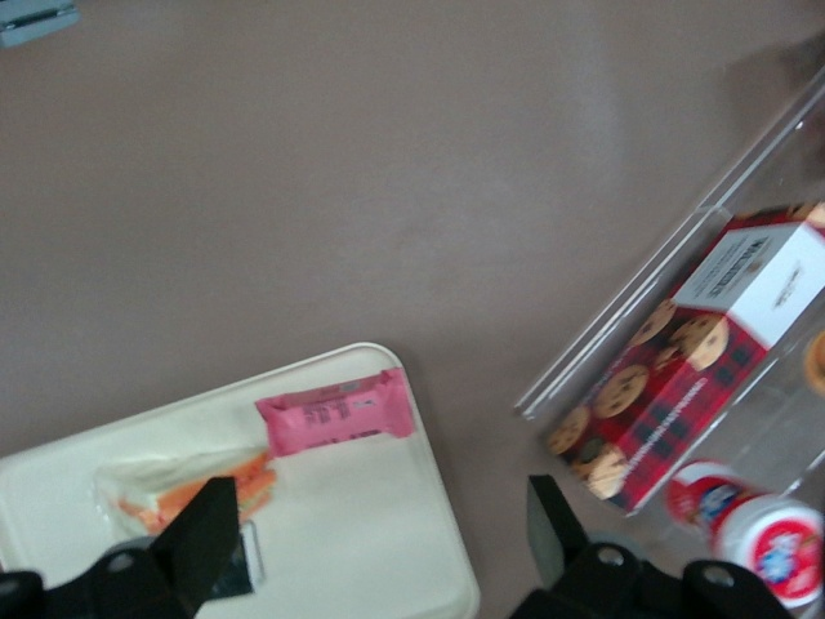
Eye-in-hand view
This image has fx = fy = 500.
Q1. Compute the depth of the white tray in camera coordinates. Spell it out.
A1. forty-four centimetres

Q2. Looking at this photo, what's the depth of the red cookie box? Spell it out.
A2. thirty-two centimetres

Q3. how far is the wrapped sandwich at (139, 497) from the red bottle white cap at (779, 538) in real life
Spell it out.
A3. forty-five centimetres

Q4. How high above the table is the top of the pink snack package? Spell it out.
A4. four centimetres

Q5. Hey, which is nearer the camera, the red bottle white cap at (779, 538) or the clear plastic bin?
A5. the red bottle white cap

